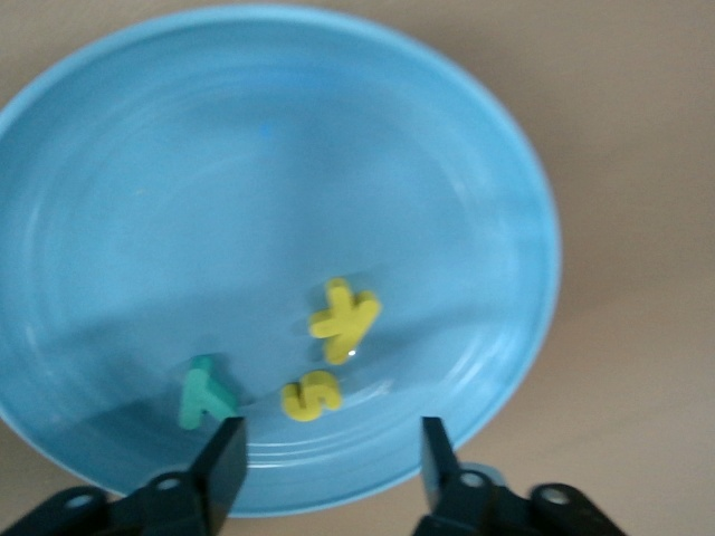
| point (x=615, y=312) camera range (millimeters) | 214 |
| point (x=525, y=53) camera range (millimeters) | 148 |
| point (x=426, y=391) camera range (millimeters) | 196 |
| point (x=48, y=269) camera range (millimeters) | 136 |
